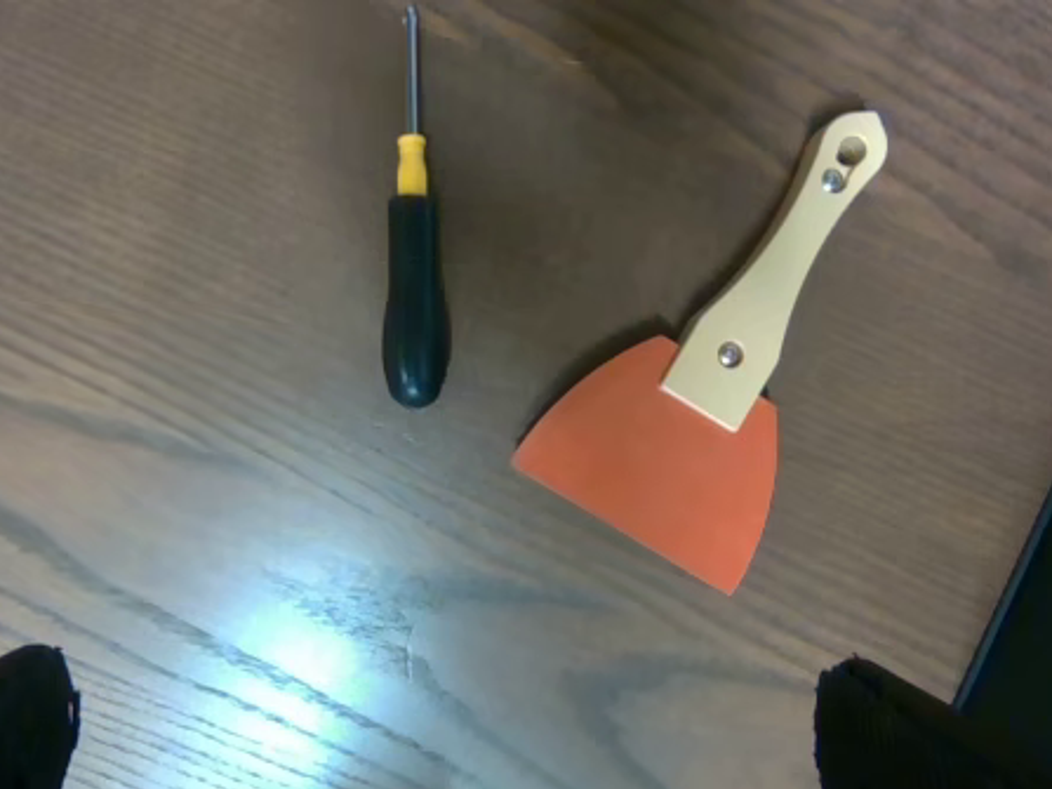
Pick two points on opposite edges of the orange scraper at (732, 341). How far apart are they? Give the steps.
Real size: about 17.9 cm
Edge pixels: (619, 530), (869, 112)
Apparent size = sqrt((869 - 619)^2 + (530 - 112)^2) = 487 px
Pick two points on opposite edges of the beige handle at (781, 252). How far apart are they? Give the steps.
Real size: about 12.3 cm
Edge pixels: (699, 410), (854, 114)
Apparent size = sqrt((854 - 699)^2 + (410 - 114)^2) = 334 px
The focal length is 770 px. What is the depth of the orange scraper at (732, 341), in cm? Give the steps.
Depth = focal length * real size / apparent size = 770 * 17.9 / 487 = 28.3 cm
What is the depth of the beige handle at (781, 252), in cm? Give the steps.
Depth = focal length * real size / apparent size = 770 * 12.3 / 334 = 28.4 cm
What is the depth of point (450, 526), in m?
0.30
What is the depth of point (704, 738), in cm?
30.1
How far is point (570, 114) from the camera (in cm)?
29.2
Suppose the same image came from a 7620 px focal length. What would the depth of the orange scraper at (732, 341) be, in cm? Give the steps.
Depth = focal length * real size / apparent size = 7620 * 17.9 / 487 = 280.1 cm
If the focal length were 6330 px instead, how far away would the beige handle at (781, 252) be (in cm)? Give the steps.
Depth = focal length * real size / apparent size = 6330 * 12.3 / 334 = 233.1 cm
